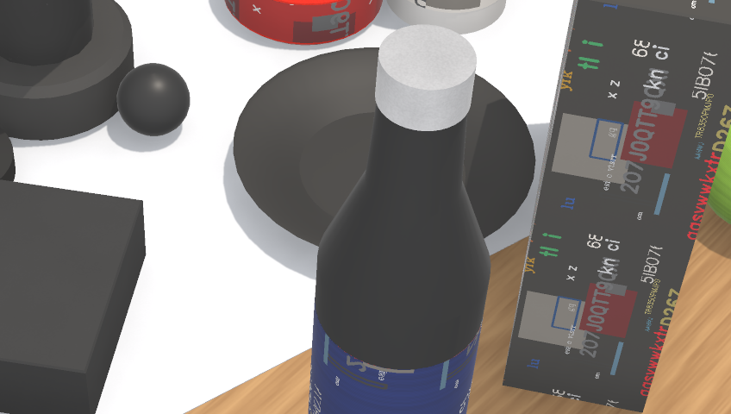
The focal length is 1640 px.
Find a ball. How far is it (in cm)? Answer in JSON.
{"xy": [153, 99], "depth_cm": 77.1}
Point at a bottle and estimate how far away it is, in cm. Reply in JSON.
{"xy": [405, 246], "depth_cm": 53.2}
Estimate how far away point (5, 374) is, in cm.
65.8
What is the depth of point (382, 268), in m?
0.537
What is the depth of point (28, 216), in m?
0.705
